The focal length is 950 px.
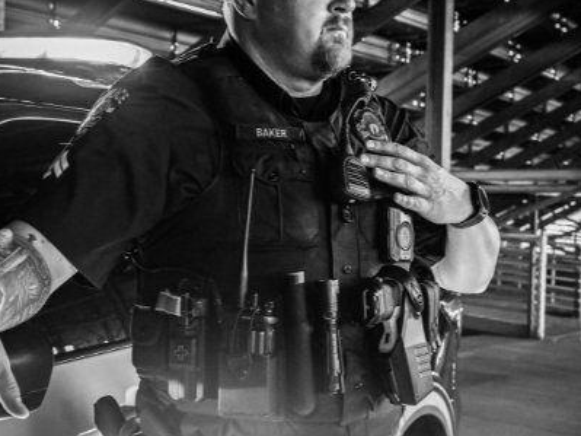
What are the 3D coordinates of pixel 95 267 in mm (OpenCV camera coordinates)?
(-318, 81, 1566)

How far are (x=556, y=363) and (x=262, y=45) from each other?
23.9 feet

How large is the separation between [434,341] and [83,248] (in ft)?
2.40

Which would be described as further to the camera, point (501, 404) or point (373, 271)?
point (501, 404)

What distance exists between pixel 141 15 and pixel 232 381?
11068 mm

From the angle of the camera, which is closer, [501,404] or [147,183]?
[147,183]

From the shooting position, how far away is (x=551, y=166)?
2594 cm

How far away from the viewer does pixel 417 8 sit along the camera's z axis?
13.4 meters

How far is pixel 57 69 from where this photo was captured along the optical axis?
7.82ft

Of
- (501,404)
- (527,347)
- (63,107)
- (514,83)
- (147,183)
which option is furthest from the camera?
(514,83)

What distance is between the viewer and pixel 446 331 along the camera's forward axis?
264 centimetres

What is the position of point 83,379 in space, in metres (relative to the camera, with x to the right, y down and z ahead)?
(-0.42, 0.33, 1.94)

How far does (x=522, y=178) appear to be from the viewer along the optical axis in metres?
21.7

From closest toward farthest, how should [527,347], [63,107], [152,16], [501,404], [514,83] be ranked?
[63,107]
[501,404]
[527,347]
[152,16]
[514,83]

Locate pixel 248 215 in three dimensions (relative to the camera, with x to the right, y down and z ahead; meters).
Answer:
(-0.07, 0.00, 1.63)

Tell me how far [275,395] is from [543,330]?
9.34 metres

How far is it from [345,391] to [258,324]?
234mm

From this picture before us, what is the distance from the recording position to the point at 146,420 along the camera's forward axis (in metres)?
1.67

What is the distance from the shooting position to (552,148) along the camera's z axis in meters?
24.5

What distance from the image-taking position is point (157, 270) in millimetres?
1679

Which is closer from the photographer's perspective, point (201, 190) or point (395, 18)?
point (201, 190)

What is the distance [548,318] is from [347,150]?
10.9 meters

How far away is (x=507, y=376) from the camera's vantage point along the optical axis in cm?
758
